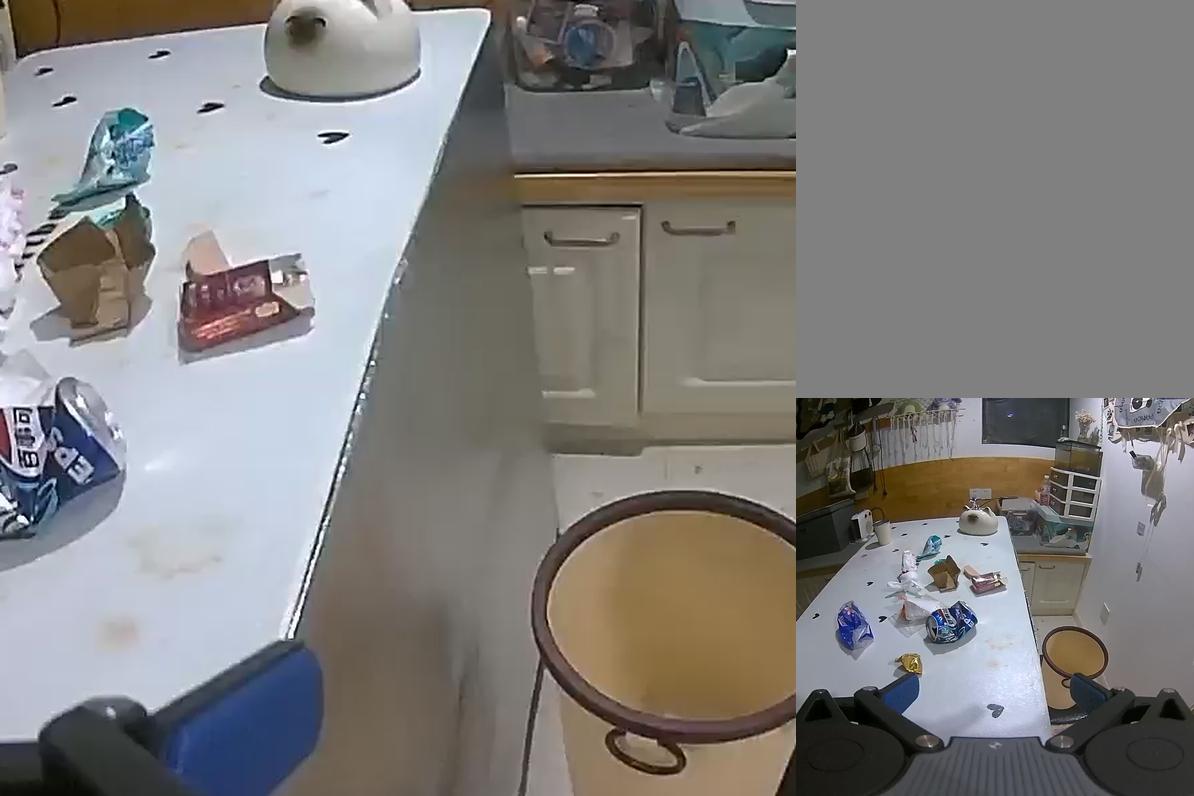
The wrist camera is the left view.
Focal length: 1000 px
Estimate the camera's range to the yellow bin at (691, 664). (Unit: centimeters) about 91.7 centimeters
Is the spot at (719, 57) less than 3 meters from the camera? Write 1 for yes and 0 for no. 1
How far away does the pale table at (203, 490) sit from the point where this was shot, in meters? about 0.549 meters
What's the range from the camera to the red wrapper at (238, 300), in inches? about 26.2 inches
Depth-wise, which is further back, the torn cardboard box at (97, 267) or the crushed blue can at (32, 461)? the torn cardboard box
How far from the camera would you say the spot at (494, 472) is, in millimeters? about 1020 millimeters
